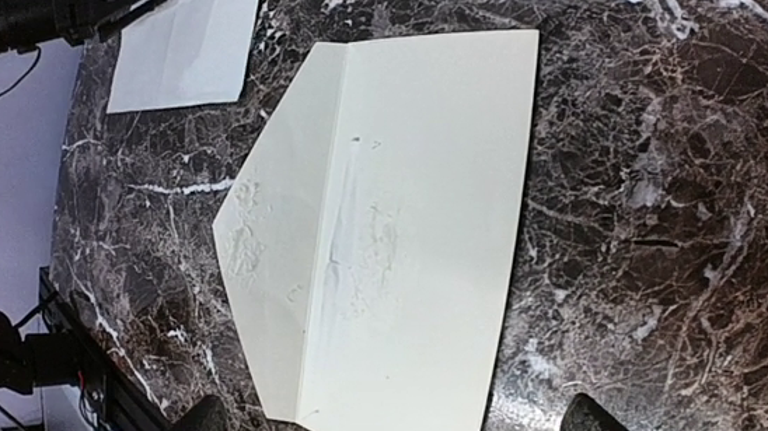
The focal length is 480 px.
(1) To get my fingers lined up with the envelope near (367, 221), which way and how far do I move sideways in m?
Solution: 0.014 m to the left
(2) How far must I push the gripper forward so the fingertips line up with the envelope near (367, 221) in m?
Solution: 0.141 m
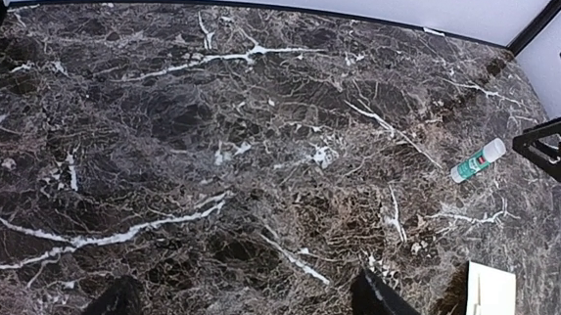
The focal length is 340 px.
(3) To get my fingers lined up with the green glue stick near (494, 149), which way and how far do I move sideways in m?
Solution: 0.314 m to the right
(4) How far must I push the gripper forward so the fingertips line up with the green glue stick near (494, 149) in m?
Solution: 0.227 m
